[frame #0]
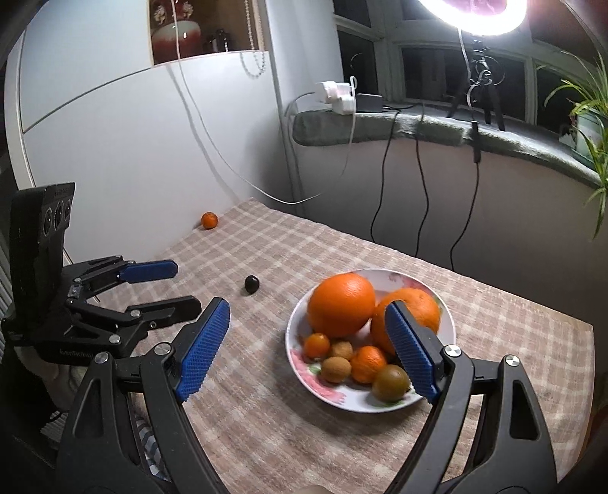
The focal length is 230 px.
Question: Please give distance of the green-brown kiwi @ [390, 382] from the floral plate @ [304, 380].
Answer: 0.076 m

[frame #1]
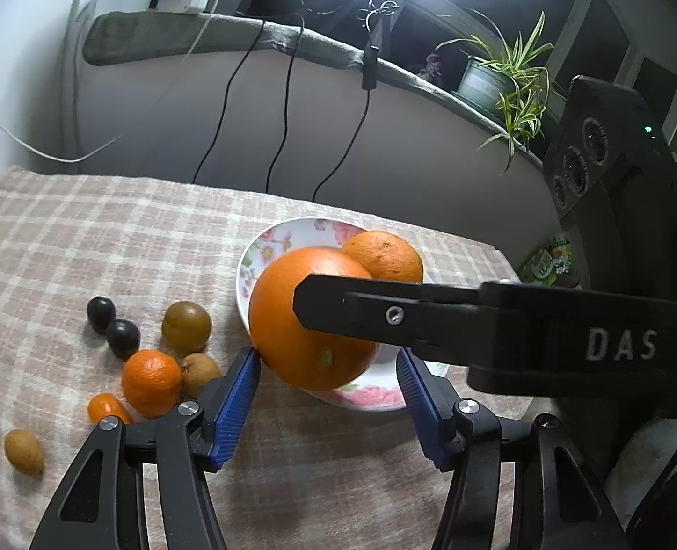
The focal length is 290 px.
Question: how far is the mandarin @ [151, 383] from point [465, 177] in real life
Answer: 0.577 m

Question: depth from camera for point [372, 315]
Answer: 0.078 m

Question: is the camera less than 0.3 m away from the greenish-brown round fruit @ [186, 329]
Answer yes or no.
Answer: Yes

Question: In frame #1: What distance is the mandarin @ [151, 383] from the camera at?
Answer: 0.116 m

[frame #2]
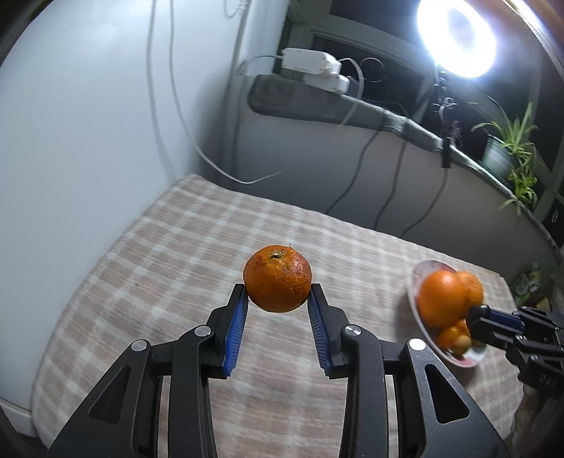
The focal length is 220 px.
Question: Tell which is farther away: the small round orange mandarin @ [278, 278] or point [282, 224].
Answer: Point [282, 224]

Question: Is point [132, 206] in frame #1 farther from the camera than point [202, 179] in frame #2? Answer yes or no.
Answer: No

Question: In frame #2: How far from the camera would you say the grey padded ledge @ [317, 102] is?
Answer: 0.367 m

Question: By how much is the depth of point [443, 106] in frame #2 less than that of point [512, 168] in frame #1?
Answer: 0.175 m

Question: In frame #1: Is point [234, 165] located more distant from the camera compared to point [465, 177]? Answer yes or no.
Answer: No

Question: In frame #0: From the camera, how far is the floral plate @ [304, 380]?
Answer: 0.184 m

